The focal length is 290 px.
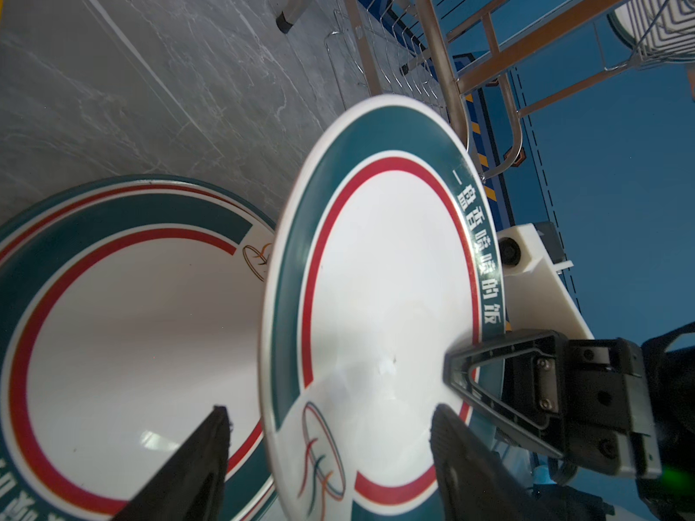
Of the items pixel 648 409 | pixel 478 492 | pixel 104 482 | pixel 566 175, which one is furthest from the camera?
pixel 566 175

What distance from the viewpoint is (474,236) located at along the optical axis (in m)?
0.18

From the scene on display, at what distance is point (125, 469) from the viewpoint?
0.450ft

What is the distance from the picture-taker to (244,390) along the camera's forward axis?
19.0cm

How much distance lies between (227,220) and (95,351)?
3.81 inches

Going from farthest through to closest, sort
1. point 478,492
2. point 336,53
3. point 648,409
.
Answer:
point 336,53
point 648,409
point 478,492

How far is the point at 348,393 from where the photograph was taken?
112 millimetres

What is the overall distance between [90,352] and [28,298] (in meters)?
0.04

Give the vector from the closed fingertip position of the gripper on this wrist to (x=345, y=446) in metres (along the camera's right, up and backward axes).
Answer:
(0.003, -0.013, -0.009)

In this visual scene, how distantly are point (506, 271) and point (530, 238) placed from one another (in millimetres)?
26

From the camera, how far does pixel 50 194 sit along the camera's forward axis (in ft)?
0.49

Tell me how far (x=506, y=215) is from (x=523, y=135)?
175mm

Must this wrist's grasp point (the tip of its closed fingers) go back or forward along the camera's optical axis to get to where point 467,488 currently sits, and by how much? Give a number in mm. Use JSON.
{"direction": "back", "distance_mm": 18}

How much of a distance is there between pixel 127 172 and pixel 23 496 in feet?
0.51

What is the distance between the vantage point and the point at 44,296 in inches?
4.86

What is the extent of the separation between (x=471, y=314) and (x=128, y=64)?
0.903ft

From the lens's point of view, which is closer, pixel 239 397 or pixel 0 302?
pixel 0 302

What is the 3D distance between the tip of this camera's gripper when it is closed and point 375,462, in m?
0.04

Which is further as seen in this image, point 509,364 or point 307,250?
point 509,364

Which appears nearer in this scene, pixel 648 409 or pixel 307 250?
pixel 307 250

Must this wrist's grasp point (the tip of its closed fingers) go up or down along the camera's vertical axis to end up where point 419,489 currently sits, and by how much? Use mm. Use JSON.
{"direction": "down", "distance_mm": 45}

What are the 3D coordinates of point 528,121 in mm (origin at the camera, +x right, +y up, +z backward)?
(413, 299, -683)

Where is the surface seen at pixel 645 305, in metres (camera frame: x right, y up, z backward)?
(0.559, -0.078, -0.575)

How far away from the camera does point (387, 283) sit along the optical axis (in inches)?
5.34

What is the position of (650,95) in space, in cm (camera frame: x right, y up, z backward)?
(55.9, 28.6, -56.1)

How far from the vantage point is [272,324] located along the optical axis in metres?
0.07

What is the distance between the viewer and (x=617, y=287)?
59.8cm
